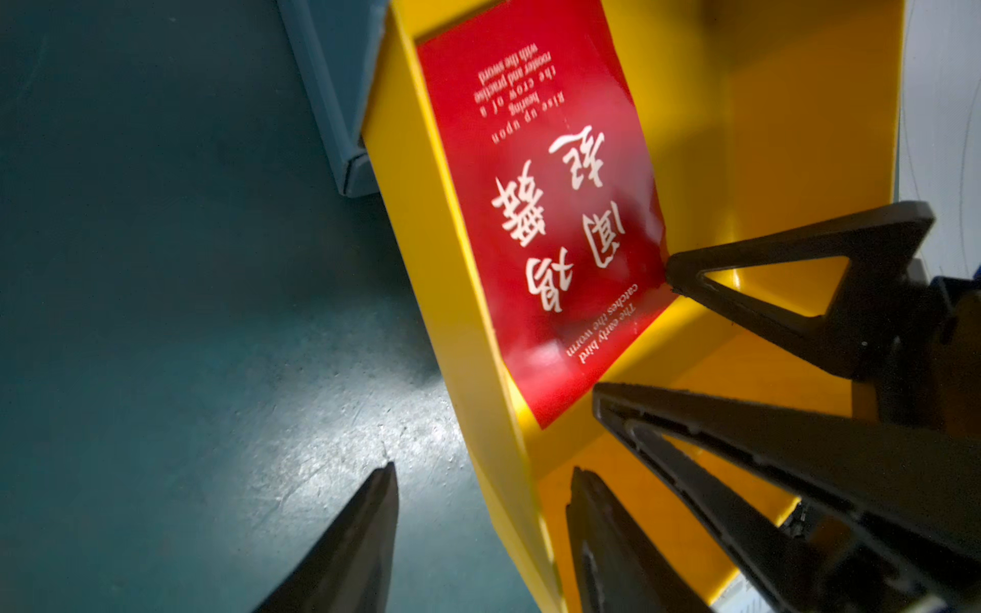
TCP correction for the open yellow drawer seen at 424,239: Left: 15 millimetres, then up: 62 millimetres.
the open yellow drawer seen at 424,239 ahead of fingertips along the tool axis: 18 millimetres.
